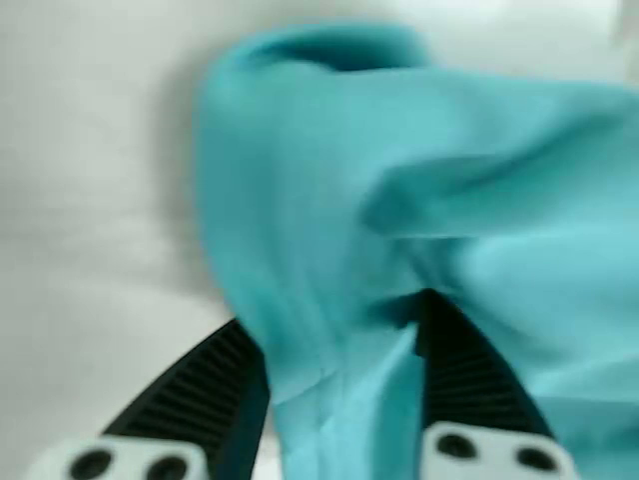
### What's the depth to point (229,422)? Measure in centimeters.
Approximately 8.5 cm.

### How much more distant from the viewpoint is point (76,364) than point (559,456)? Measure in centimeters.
About 5.6 cm.

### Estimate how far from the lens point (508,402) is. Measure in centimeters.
Looks like 8.6 cm.

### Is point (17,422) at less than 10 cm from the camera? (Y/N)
N

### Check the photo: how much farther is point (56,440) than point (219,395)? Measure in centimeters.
Roughly 5.6 cm farther from the camera.

